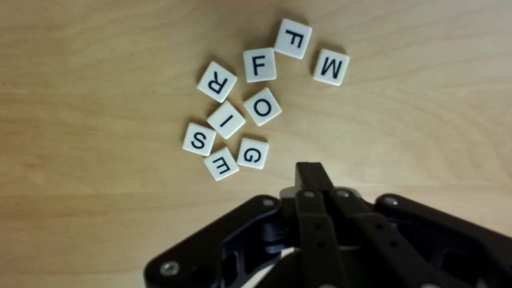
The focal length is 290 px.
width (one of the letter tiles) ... 1.9 cm.
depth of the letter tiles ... 18.8 cm.
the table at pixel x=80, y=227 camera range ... 21.4 cm.
